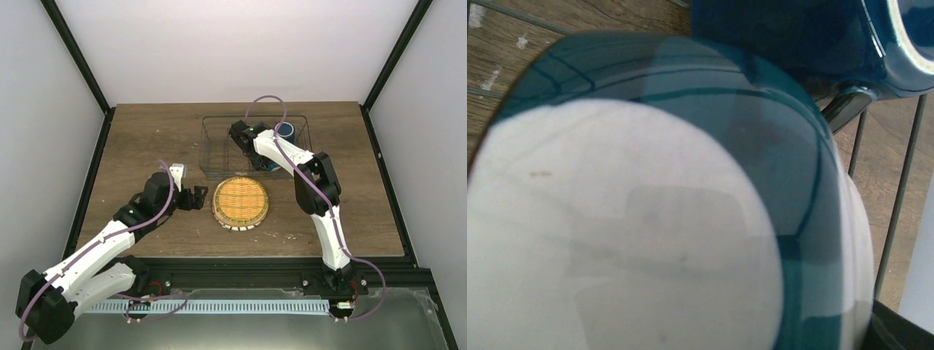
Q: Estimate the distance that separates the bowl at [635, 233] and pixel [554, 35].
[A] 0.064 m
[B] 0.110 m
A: [B] 0.110 m
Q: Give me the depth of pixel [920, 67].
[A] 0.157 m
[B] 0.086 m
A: [B] 0.086 m
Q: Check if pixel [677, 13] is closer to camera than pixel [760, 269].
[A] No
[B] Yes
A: [A] No
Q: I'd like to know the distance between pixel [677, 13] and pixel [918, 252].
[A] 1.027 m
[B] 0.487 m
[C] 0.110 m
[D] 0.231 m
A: [B] 0.487 m
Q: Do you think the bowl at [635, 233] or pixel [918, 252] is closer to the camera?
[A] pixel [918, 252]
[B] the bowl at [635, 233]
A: [B] the bowl at [635, 233]
